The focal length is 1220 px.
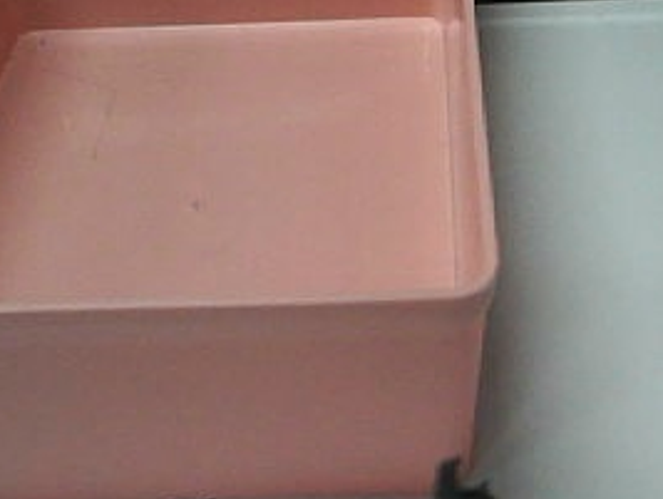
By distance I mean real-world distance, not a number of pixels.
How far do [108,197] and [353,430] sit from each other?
20.2 centimetres

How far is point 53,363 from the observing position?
358mm

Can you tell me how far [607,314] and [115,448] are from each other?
0.19m

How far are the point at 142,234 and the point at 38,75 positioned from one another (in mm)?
138

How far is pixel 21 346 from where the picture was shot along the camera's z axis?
1.159 feet

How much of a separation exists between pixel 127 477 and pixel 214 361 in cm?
6.9

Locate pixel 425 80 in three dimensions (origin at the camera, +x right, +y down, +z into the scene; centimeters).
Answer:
(4.5, -8.1, 58.5)

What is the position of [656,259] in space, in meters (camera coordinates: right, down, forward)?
(0.131, 0.004, 0.485)

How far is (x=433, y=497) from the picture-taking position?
1.316 feet

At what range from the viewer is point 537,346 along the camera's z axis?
1.495 feet

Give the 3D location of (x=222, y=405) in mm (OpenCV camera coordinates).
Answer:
(-33, 47, 372)

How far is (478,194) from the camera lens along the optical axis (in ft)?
1.20

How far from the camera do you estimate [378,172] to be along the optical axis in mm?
537

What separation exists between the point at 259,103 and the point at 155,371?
24.5 centimetres

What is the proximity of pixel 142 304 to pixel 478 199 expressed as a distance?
10.3 cm

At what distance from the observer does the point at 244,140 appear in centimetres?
56.0

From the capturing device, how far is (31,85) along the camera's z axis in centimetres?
60.2

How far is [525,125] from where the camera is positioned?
1.832ft
